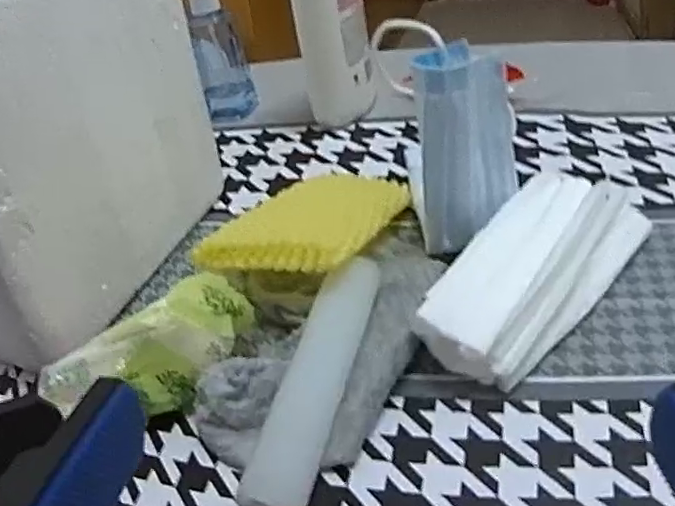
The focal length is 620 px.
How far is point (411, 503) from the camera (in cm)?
17.9
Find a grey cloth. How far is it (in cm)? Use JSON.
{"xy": [242, 386], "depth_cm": 20.4}
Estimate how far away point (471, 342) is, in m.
0.202
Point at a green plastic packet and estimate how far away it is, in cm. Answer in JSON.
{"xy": [158, 350], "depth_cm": 20.8}
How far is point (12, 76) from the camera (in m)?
0.206
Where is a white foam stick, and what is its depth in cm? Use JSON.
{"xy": [275, 486], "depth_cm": 17.7}
